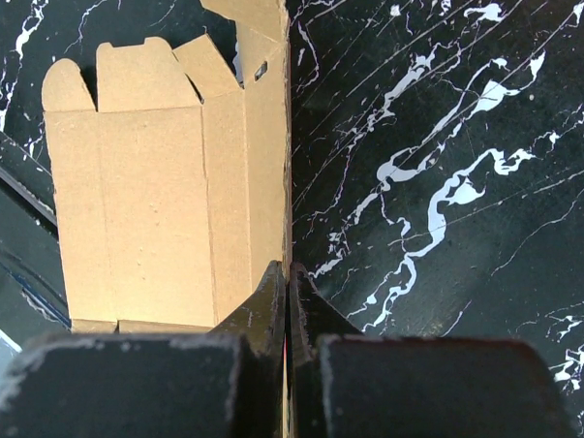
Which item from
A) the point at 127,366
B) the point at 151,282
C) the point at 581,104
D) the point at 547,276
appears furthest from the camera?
the point at 151,282

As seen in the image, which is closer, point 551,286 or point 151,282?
point 551,286

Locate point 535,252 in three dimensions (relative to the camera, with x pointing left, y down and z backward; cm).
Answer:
(-15.9, 2.2, -24.5)

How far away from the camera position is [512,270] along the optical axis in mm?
250

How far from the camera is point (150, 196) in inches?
11.53

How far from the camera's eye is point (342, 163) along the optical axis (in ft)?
0.859

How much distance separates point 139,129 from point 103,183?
0.055 metres

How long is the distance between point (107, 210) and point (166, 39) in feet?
0.456

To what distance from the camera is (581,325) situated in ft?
0.810

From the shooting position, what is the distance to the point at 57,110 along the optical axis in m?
0.300

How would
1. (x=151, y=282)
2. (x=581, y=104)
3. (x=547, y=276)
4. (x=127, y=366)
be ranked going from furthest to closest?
(x=151, y=282) → (x=547, y=276) → (x=581, y=104) → (x=127, y=366)

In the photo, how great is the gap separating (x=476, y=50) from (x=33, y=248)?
381 millimetres

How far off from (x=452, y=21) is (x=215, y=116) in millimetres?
165

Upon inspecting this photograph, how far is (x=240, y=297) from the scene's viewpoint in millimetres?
293

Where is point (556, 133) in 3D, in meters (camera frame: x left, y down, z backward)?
(-0.162, -0.053, -0.230)

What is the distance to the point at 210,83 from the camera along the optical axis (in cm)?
26.8

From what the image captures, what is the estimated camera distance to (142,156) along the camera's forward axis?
11.38 inches

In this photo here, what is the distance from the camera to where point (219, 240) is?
28.7 cm

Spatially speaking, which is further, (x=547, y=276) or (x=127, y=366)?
(x=547, y=276)

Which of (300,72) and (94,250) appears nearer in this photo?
(300,72)

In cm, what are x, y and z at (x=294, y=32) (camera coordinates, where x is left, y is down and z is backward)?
(-0.2, -12.4, -25.3)

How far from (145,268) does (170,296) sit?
0.098 feet

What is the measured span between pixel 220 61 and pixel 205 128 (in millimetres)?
47
